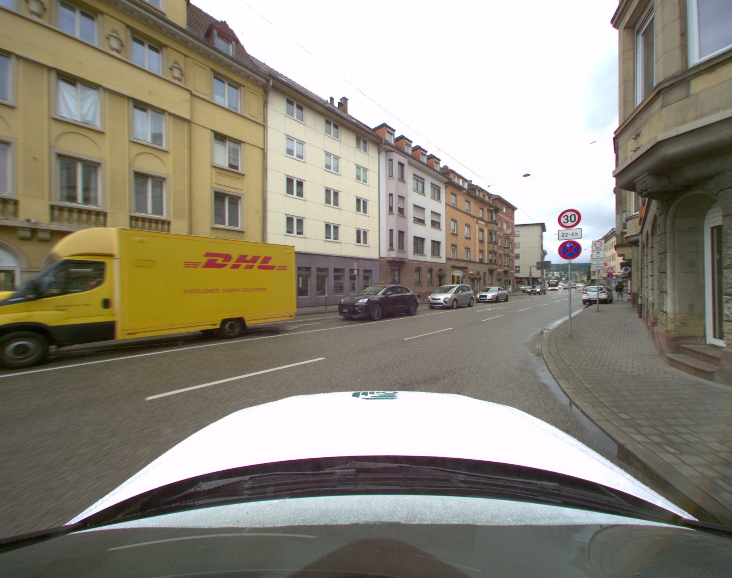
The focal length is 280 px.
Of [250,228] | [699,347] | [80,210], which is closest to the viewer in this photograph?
[699,347]

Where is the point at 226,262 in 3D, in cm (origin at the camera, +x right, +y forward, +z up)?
(-392, 801, 74)

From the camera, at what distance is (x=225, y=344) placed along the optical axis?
24.5ft

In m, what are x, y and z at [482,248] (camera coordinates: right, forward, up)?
(17.90, 42.47, 6.16)

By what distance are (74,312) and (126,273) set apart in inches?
44.2

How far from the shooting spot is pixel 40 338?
552 centimetres

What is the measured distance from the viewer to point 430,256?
3139 cm

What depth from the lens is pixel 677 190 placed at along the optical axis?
465cm

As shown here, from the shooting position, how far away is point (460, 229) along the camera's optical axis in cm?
3706

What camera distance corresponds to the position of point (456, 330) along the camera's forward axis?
970 centimetres

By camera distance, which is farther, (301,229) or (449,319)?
(301,229)

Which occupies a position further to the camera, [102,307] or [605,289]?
[605,289]

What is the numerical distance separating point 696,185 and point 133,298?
11.0 m

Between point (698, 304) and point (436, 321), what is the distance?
25.3 feet

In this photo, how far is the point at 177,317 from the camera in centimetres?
712

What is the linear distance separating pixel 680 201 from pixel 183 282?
10.6 metres

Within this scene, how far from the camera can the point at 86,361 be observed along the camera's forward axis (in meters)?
6.01

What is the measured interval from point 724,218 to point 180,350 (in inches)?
409

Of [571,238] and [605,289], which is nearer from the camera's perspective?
[571,238]

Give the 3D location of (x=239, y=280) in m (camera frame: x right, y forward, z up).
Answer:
(-3.66, 8.24, 0.26)

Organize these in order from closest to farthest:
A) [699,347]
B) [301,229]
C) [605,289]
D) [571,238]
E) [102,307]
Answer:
[699,347] < [102,307] < [571,238] < [301,229] < [605,289]

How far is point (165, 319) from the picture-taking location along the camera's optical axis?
273 inches

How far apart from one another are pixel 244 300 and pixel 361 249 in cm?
1585
